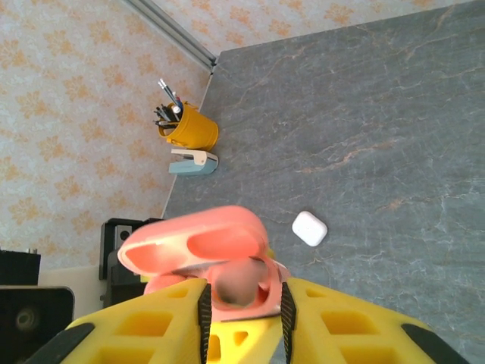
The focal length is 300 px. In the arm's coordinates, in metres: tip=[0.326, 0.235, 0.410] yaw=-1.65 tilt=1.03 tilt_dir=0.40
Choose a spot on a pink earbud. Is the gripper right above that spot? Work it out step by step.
Pink earbud: pixel (239, 282)
Spot straight below the gripper: (273, 292)
Offset right in the picture ≈ -0.008 m
Offset up in the picture ≈ 0.003 m
Picture right, in the arm's axes = (cos(yaw), sin(yaw)) = (cos(-1.65), sin(-1.65)) = (-0.079, -0.997)
Picture up, in the arm's axes = (-sin(yaw), cos(yaw)) = (0.997, -0.079)
Move = offset right × picture right + offset up × picture up = -0.008 × (-0.079, -0.997) + 0.003 × (0.997, -0.079) = (0.004, 0.008) m
Target = tip + move = (0.326, 0.235) + (0.004, 0.008) = (0.330, 0.243) m
Length of the move = √(0.004² + 0.008²) = 0.009 m
Lined up (within 0.02 m)? 0.009 < 0.02, so yes
